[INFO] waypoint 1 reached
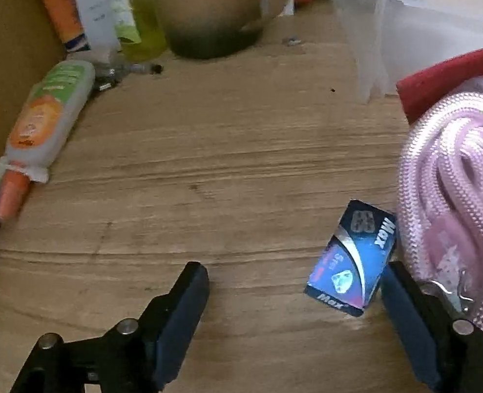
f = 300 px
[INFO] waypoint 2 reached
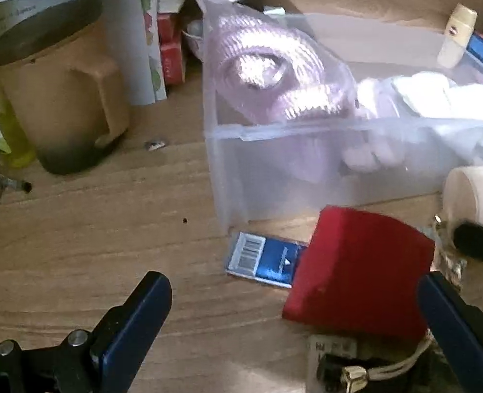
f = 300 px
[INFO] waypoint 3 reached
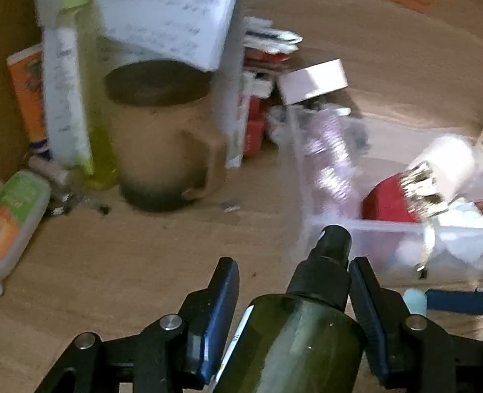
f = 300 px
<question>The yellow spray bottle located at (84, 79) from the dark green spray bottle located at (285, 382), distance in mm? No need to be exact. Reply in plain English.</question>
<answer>About 249 mm.</answer>
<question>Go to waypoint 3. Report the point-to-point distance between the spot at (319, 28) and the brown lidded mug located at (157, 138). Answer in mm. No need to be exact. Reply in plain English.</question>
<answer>Approximately 256 mm.</answer>
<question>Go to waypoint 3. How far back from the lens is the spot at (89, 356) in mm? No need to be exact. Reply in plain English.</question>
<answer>Looks like 67 mm.</answer>
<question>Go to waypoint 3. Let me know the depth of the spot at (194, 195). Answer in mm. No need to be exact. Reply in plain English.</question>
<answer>249 mm or so.</answer>
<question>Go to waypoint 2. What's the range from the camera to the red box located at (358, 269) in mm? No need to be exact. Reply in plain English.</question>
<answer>141 mm, roughly.</answer>
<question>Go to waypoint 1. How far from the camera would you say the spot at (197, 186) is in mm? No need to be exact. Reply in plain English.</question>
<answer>Maybe 165 mm.</answer>
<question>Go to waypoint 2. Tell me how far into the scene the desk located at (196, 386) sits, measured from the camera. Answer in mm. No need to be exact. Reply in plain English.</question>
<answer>It's 127 mm away.</answer>
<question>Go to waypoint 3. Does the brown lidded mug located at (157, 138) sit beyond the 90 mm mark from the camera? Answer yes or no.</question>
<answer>yes</answer>
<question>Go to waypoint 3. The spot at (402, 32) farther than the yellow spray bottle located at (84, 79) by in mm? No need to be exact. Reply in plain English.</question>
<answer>102 mm behind.</answer>
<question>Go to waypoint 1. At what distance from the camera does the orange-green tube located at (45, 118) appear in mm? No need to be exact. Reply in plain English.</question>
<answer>Approximately 192 mm.</answer>
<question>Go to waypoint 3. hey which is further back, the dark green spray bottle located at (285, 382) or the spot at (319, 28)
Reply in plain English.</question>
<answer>The spot at (319, 28) is farther.</answer>
